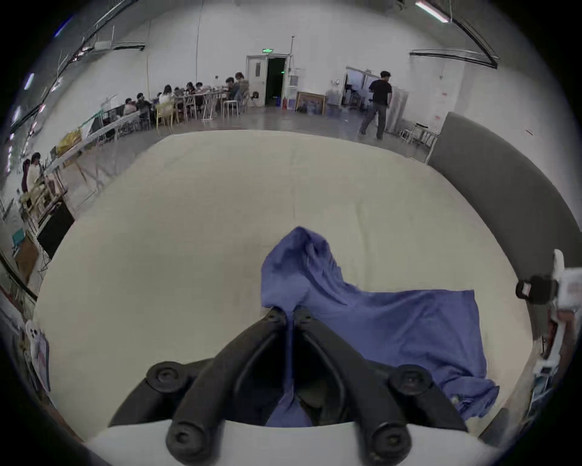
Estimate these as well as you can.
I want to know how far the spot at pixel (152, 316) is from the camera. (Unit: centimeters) Depth: 21.2cm.
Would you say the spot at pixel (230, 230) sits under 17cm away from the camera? Nope.
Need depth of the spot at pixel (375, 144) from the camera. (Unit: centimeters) That's 334.5cm.
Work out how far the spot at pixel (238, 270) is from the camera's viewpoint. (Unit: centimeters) The camera is 30.1cm from the spot at pixel (238, 270).
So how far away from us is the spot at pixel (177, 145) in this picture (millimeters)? Roughly 744mm from the viewpoint.
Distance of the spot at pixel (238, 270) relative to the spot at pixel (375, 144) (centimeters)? Looks like 423.5cm.
